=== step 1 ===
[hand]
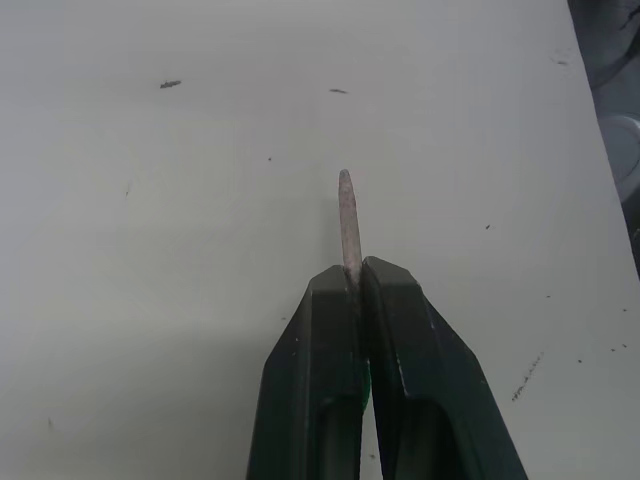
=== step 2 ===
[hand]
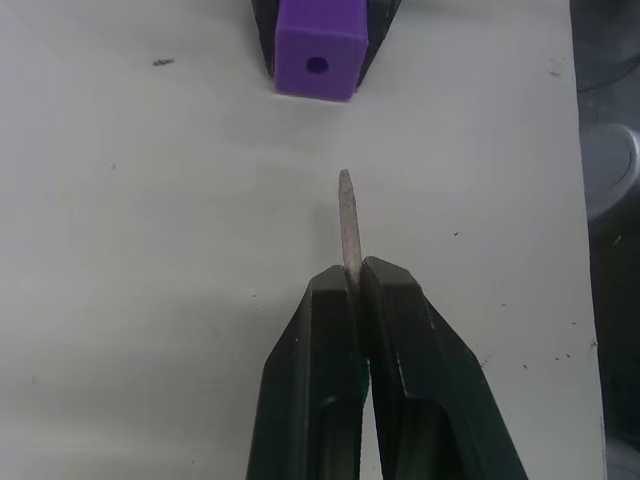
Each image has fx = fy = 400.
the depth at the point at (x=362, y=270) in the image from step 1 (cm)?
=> The camera is 9.0 cm from the point at (x=362, y=270) in the image from step 1.
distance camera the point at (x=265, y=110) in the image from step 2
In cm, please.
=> 14.5 cm, roughly.
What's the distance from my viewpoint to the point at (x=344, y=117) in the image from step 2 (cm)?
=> The camera is 14.8 cm from the point at (x=344, y=117) in the image from step 2.
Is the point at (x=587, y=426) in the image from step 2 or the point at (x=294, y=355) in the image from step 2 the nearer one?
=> The point at (x=294, y=355) in the image from step 2 is closer to the camera.
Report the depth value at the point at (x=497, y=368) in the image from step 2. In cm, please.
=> It's roughly 12.2 cm from the lens.
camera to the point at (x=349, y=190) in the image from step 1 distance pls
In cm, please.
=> The point at (x=349, y=190) in the image from step 1 sits about 11.0 cm away.
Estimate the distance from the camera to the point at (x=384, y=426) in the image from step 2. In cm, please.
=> Depth: 6.4 cm.
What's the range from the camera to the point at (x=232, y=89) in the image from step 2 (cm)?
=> Around 14.6 cm.
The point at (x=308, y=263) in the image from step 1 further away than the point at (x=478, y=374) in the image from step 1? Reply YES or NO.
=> YES
